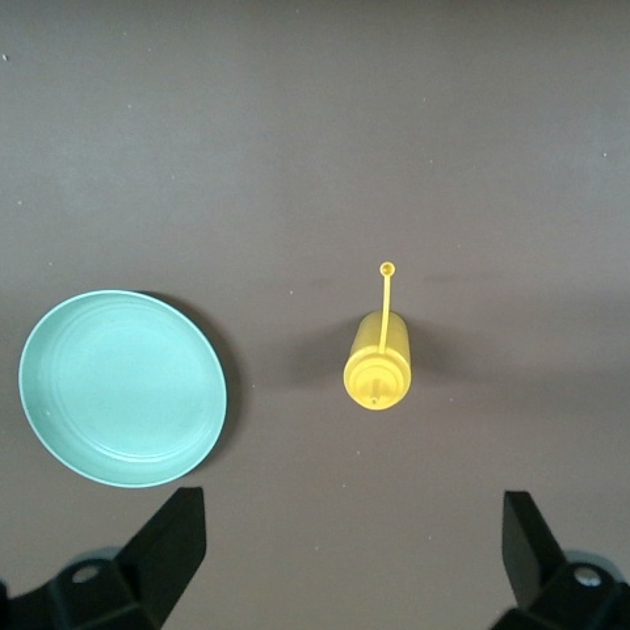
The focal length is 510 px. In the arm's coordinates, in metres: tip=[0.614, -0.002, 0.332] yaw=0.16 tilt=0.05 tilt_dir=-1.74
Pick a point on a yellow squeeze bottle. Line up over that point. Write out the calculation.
Yellow squeeze bottle: at (378, 368)
Going straight down, the gripper lands at: (377, 361)
Offset right in the picture: about 0.000 m
Offset up in the picture: about -0.004 m
Picture right, in the arm's axes = (cos(yaw), sin(yaw)) = (cos(0.16), sin(0.16)) = (0.987, 0.159)
Picture up, in the arm's axes = (-sin(yaw), cos(yaw)) = (-0.159, 0.987)
Move = offset right * picture right + offset up * picture up = 0.000 * (0.987, 0.159) + (-0.004) * (-0.159, 0.987) = (0.001, -0.004) m
Goal = tip + move = (0.614, -0.002) + (0.001, -0.004) = (0.615, -0.006) m
Distance to move = sqrt(0.001^2 + (-0.004)^2) = 0.004 m
Lined up already (within 0.02 m)? 0.004 < 0.02, so yes
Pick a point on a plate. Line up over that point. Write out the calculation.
Plate: at (121, 381)
Going straight down, the gripper lands at: (377, 361)
Offset right in the picture: about -0.261 m
Offset up in the picture: about -0.054 m
Picture right, in the arm's axes = (cos(yaw), sin(yaw)) = (cos(0.16), sin(0.16)) = (0.987, 0.159)
Picture up, in the arm's axes = (-sin(yaw), cos(yaw)) = (-0.159, 0.987)
Move = offset right * picture right + offset up * picture up = -0.261 * (0.987, 0.159) + (-0.054) * (-0.159, 0.987) = (-0.249, -0.095) m
Goal = tip + move = (0.614, -0.002) + (-0.249, -0.095) = (0.365, -0.097) m
Distance to move = sqrt((-0.249)^2 + (-0.095)^2) = 0.267 m
Lined up already (within 0.02 m)? 0.267 >= 0.02, so no
